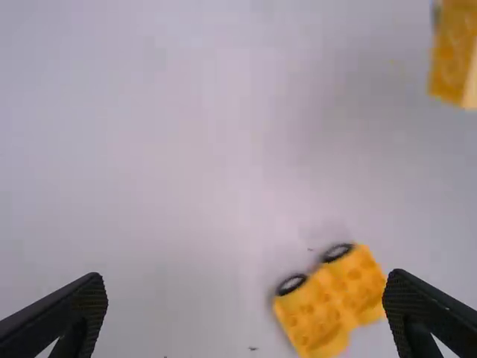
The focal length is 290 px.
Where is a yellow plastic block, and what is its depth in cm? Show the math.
Position in the image: (320, 306)
Edge pixels: (287, 334), (380, 269)
Size in the image = √((380 − 287)² + (334 − 269)²) = 113 px
True size ≈ 9.4 cm
Depth = focal length × true size ÷ size in the image = 290 × 9.4 ÷ 113 = 24.1 cm
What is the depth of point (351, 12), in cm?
31.9
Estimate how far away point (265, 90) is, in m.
0.28
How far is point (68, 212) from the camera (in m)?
0.23
